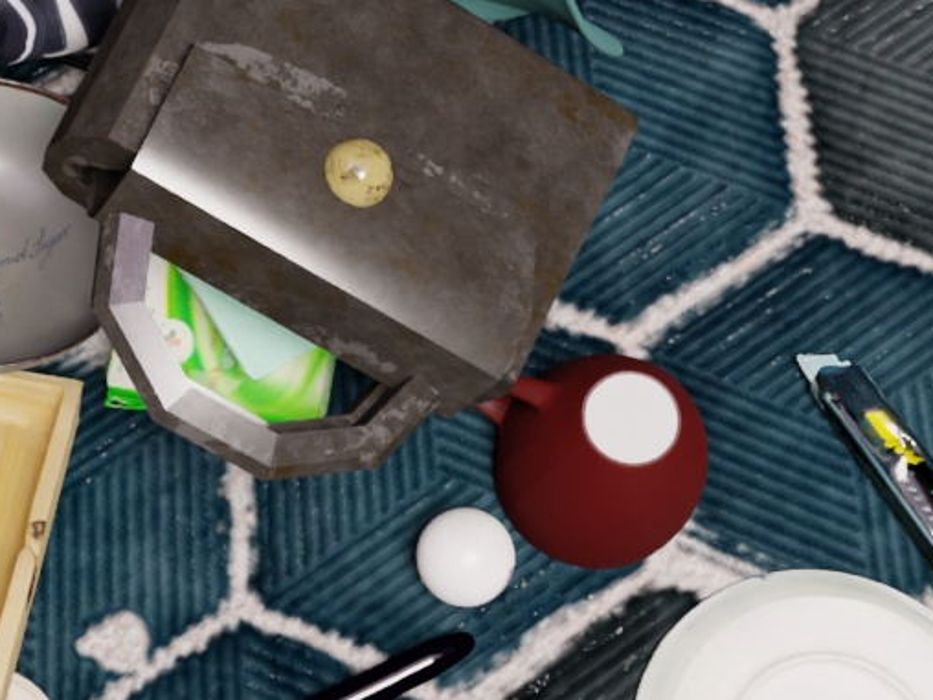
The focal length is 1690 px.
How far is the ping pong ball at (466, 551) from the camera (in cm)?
69.2
